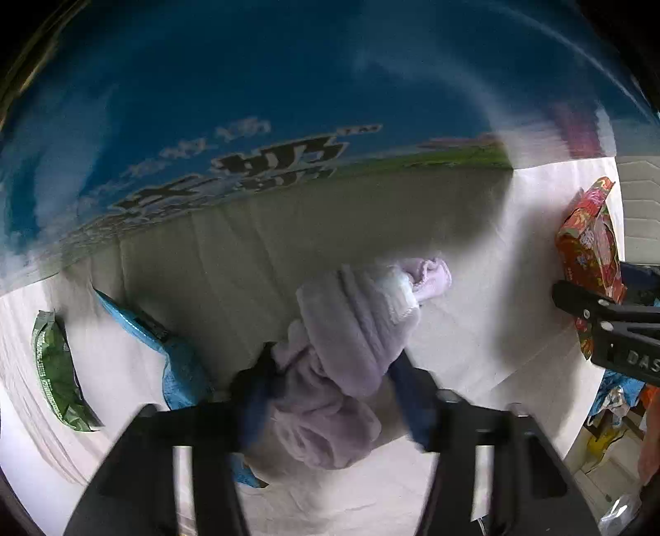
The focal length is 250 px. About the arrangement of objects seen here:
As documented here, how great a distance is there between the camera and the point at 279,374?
0.324 ft

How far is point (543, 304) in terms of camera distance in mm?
117

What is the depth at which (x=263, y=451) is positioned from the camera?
128 mm

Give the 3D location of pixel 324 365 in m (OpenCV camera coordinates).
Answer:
(-0.003, 0.034, 0.091)

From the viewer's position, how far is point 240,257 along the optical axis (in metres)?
0.109

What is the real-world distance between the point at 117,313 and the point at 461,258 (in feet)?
0.607

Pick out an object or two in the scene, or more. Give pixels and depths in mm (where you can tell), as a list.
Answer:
- blue printed box (165, 124)
- blue packet (182, 367)
- white table (474, 330): 117 mm
- blue carton (206, 103)

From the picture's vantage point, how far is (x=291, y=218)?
0.352 feet

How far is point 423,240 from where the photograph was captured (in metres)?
0.109

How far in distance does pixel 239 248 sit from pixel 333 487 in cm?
17.2

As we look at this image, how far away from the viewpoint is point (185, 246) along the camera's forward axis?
108mm

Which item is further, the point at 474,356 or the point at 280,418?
the point at 474,356

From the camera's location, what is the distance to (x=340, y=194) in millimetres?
106

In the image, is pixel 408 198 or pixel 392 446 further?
pixel 392 446

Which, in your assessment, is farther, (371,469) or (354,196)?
(371,469)

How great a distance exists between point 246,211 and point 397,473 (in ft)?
0.623

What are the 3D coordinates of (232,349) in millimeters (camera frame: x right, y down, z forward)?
(-51, 37, 118)

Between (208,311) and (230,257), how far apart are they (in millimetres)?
31
